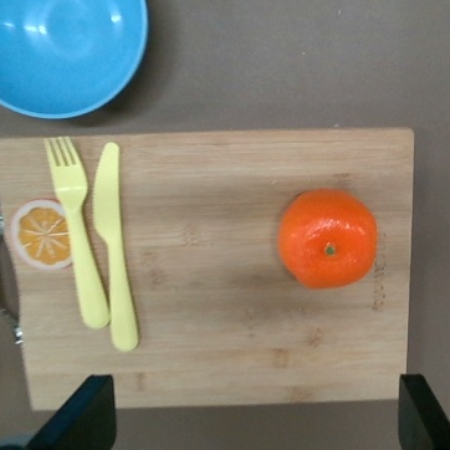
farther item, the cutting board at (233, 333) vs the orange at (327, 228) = cutting board
